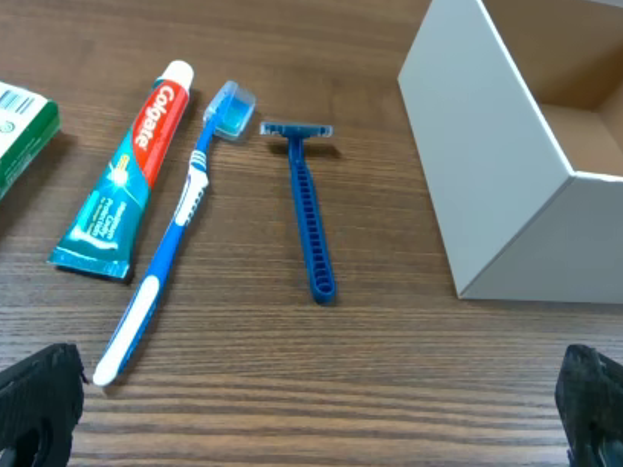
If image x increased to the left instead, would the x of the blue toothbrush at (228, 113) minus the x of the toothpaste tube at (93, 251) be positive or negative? negative
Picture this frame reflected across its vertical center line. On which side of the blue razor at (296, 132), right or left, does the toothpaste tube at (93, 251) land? right
